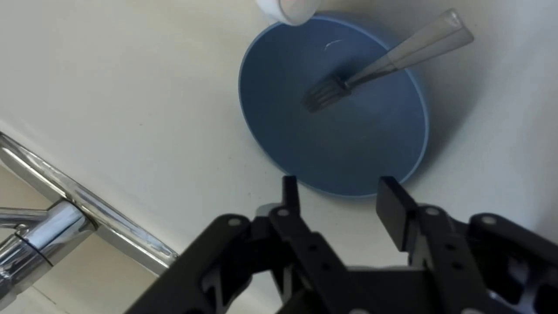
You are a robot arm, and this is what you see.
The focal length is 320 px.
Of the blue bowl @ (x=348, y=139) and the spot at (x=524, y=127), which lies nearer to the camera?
the spot at (x=524, y=127)
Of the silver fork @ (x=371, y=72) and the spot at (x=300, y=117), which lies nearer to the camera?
the silver fork @ (x=371, y=72)
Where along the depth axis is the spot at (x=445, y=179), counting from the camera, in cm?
about 26.6 cm
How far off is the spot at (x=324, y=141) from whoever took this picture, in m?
about 0.319 m
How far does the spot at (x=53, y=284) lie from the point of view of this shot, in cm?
about 37.2 cm
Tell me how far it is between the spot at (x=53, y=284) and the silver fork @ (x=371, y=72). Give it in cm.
about 41.6 cm
